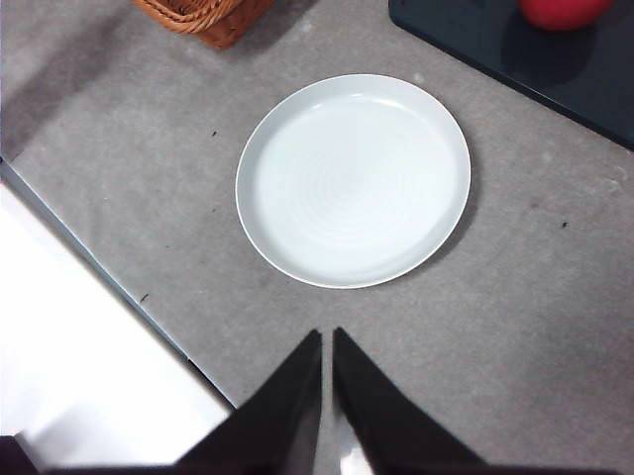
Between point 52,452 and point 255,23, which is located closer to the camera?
point 52,452

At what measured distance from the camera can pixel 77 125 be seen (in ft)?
1.474

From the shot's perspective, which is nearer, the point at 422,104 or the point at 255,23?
the point at 422,104

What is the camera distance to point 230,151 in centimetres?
40.2

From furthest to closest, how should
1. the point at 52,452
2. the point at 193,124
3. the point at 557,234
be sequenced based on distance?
the point at 193,124 → the point at 52,452 → the point at 557,234

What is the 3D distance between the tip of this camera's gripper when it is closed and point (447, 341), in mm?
212

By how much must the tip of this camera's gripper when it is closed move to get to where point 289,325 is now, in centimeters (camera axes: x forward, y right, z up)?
(21.6, -2.8, -3.8)

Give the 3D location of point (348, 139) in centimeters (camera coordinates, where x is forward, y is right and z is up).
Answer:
(37.7, 2.0, 8.2)

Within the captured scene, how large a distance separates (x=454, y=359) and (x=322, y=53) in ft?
0.957

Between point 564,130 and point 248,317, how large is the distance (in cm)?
28.4

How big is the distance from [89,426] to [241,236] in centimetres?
18.5

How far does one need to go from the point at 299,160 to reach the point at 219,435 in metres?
0.321

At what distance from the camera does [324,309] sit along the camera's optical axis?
338 mm

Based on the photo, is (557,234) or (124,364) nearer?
(557,234)

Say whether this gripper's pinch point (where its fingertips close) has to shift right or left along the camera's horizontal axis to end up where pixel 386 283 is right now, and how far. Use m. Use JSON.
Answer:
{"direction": "right", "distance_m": 0.045}

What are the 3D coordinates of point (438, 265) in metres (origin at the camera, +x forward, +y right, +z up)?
(0.331, 0.084, -0.022)

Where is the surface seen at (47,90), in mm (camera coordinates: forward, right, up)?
(474, -294, 155)

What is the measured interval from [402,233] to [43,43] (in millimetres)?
461

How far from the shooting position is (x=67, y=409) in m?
0.352

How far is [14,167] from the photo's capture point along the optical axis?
449 mm

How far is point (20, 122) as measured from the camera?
1.533 ft

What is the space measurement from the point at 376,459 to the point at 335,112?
35.0 cm

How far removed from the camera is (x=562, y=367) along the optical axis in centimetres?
29.3

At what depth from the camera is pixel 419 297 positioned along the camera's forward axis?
32.6 cm

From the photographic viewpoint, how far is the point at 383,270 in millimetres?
329

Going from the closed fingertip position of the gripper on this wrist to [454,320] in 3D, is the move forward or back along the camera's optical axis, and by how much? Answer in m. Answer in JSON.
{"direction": "forward", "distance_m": 0.193}

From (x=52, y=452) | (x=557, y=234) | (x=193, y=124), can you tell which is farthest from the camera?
(x=193, y=124)
